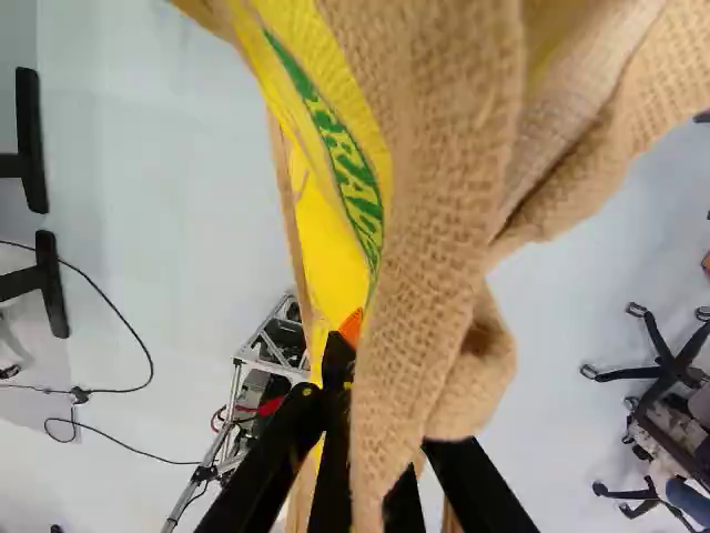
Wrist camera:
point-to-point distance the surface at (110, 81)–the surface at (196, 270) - 0.79 metres.
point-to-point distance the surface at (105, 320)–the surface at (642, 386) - 2.80 metres.
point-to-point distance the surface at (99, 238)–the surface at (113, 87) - 0.64 metres.
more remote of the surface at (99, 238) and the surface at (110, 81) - The surface at (99, 238).
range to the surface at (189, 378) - 1.45 metres.
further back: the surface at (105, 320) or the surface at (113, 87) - The surface at (105, 320).
